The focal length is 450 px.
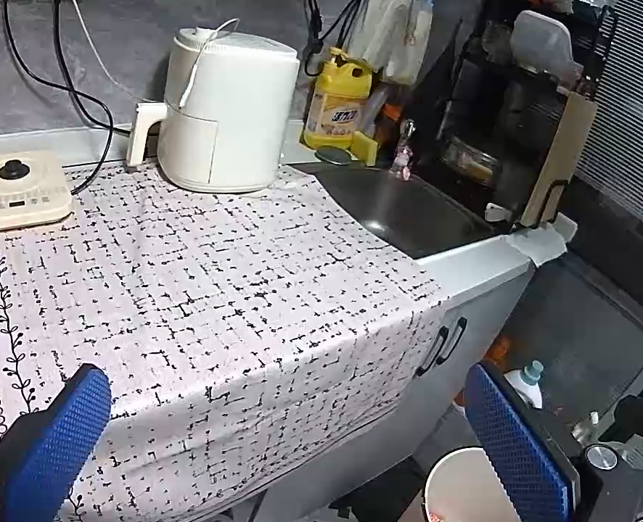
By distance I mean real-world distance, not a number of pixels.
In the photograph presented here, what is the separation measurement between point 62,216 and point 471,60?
92.7 cm

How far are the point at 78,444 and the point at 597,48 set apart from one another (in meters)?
1.139

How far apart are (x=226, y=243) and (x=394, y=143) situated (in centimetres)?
62.0

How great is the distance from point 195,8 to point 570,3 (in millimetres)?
769

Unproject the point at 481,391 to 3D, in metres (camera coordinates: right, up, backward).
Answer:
(0.042, -0.034, -0.107)

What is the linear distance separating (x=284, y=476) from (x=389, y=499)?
2.535ft

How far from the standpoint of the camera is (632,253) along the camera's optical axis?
0.877 m

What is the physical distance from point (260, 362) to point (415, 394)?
1.822 feet

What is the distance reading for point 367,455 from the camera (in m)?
1.019

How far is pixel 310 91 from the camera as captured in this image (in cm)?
100.4

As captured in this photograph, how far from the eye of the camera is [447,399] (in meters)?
1.147

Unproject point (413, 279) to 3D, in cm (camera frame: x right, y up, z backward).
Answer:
(14.0, -2.9, -67.3)

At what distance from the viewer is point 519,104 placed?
42.12 inches

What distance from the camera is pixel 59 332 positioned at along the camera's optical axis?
16.14 inches

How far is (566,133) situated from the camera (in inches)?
31.03

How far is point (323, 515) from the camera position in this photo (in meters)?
1.212

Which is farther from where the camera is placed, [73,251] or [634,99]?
[634,99]

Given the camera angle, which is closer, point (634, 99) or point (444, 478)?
point (444, 478)

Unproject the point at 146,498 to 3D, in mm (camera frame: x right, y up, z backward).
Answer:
(-196, -278, -435)

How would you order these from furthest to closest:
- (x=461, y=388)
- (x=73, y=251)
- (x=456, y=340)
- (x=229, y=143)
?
(x=461, y=388), (x=456, y=340), (x=229, y=143), (x=73, y=251)

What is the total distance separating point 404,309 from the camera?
0.608 m

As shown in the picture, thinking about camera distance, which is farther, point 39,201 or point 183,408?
point 39,201

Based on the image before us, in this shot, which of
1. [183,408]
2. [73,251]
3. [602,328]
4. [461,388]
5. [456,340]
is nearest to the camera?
[183,408]
